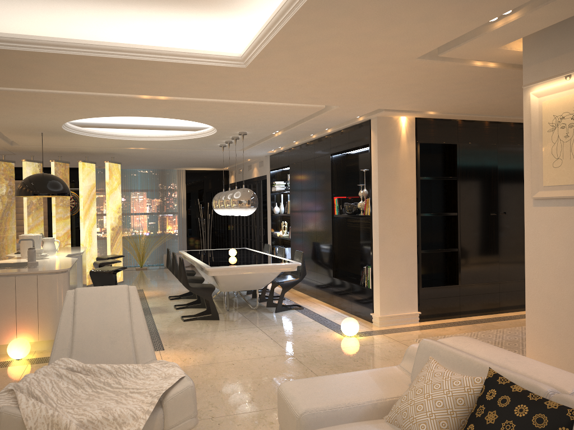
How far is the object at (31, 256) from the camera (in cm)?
565.9
